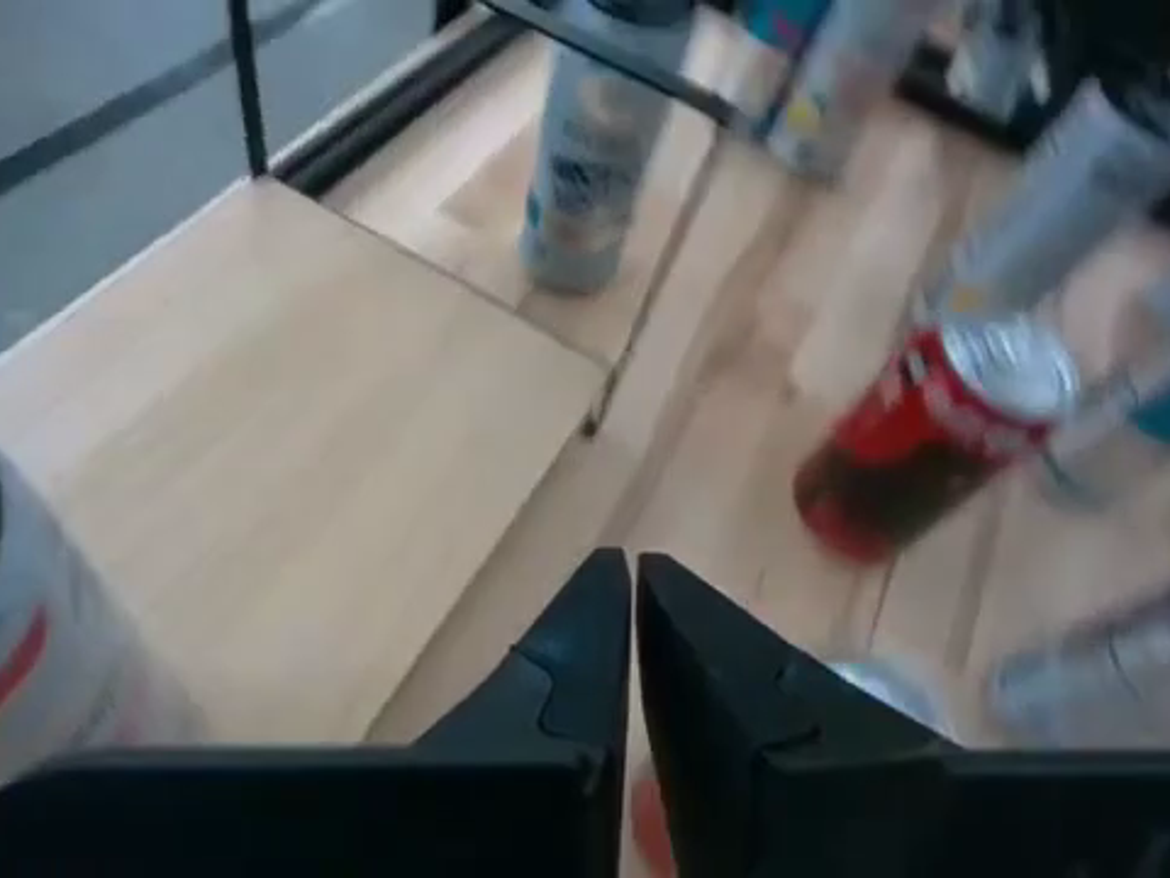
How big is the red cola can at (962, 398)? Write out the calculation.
Actual span ≈ 12.8 cm
Edge pixels: (804, 518), (1053, 330)
Apparent span = √((1053 - 804)² + (518 - 330)²) = 312 px
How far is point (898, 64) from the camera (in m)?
0.470
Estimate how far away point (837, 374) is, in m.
0.441
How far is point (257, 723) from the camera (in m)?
0.250
